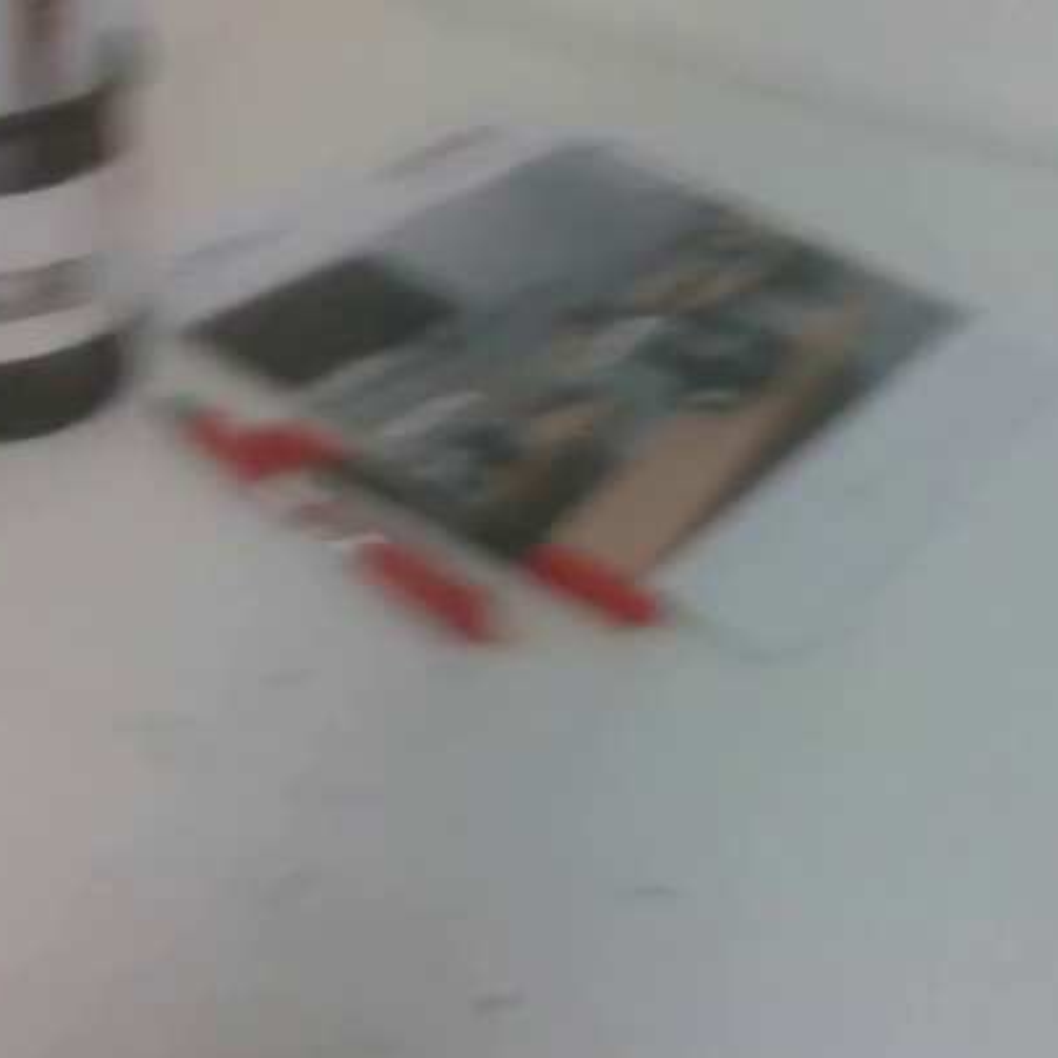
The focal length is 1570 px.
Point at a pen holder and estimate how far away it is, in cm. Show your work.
Position in the image: (14, 293)
Edge pixels: (13, 113), (13, 437)
Span in pixels = 437 - 113 = 324 px
Actual span ≈ 9.8 cm
Distance from the camera = focal length × actual span / span in pixels = 1570 × 9.8 / 324 = 47.5 cm
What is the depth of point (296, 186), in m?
0.622
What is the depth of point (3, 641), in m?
0.422
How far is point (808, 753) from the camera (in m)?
0.435
